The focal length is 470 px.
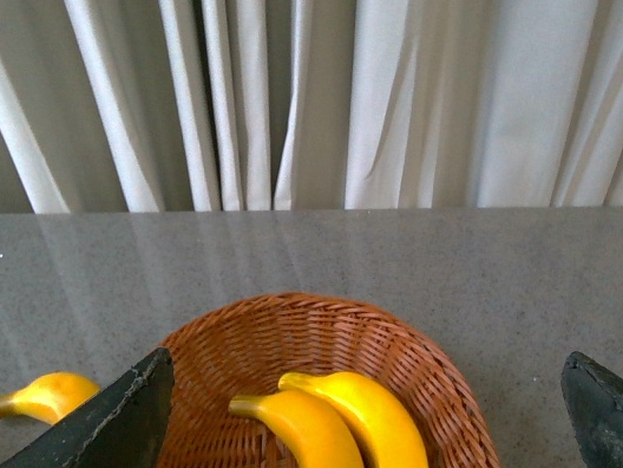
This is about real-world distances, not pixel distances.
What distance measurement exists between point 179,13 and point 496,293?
0.464 metres

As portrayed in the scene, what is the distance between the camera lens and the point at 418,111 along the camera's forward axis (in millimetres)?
573

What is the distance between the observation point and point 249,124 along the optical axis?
1.978 ft

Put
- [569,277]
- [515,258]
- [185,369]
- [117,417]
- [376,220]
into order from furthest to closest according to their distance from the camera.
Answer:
[376,220]
[515,258]
[569,277]
[185,369]
[117,417]

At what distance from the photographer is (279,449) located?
32.3 centimetres

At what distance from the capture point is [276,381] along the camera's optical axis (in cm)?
37.7

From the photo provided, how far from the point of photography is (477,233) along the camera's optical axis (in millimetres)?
596

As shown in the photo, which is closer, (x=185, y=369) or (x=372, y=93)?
(x=185, y=369)

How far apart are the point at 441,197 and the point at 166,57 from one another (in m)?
0.401

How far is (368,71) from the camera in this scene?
0.542 m

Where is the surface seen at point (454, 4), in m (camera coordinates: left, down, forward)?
(-0.157, -0.252, 0.520)

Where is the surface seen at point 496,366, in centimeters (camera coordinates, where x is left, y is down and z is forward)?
(-16.2, 11.7, 40.1)

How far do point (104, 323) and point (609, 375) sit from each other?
47.4 cm

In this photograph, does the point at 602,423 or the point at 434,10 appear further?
the point at 434,10

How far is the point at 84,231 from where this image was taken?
63.9cm

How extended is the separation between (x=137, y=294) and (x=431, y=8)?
441mm

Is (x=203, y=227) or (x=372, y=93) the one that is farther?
(x=203, y=227)

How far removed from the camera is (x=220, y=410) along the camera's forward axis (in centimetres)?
35.4

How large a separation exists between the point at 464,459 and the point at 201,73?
0.510 meters

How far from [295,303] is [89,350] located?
21.0cm

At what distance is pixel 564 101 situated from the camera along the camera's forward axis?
1.794ft

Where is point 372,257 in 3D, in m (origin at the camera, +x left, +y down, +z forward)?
(-0.073, 0.028, 0.558)

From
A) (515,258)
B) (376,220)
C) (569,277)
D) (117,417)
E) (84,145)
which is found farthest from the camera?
(84,145)
